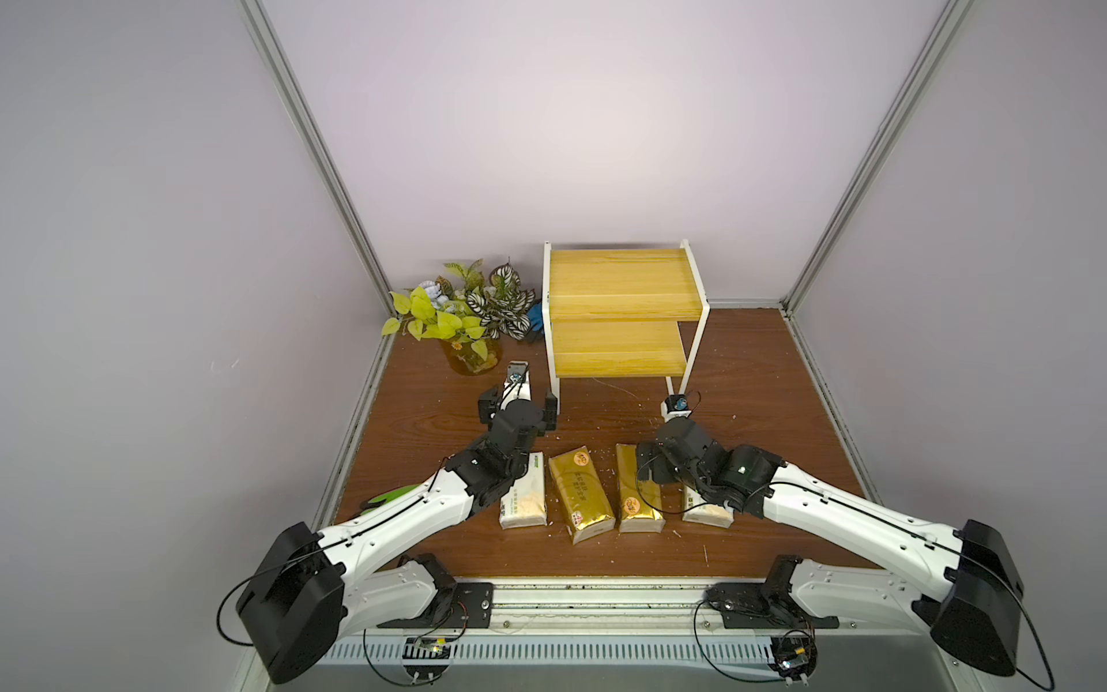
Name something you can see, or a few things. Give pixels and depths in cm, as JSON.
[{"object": "wooden two-tier shelf white frame", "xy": [616, 314], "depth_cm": 76.4}, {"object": "potted plant in glass vase", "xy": [471, 308], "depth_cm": 85.0}, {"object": "blue object behind shelf", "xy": [537, 323], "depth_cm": 115.4}]
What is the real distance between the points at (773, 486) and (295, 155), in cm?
108.0
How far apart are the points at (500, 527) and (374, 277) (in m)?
0.75
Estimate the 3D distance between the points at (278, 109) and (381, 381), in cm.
62.5
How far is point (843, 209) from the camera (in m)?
1.00
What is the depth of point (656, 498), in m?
0.81
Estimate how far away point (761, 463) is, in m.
0.55
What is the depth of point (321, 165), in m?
0.91
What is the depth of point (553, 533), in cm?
83.6
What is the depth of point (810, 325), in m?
1.19
